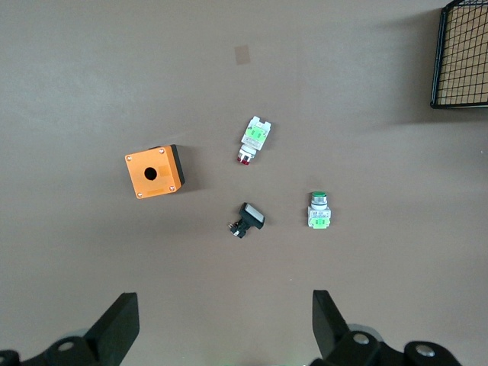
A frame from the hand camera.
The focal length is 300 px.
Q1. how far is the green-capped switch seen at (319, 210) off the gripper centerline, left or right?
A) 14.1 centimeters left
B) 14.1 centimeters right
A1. B)

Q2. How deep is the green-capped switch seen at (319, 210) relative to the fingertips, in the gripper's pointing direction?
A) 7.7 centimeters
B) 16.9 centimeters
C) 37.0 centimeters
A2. C)

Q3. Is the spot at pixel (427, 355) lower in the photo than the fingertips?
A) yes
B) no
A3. A)

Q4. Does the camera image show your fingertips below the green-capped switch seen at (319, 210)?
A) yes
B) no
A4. A)

